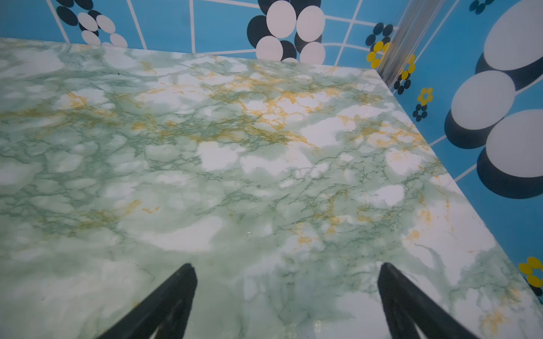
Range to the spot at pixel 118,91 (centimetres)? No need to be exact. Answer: 27 centimetres.
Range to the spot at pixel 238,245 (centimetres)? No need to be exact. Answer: 18 centimetres.
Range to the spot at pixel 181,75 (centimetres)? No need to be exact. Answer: 31 centimetres.
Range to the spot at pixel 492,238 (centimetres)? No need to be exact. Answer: 20 centimetres.
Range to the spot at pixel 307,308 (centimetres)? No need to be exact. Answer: 15 centimetres.
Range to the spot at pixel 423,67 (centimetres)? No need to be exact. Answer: 34 centimetres.
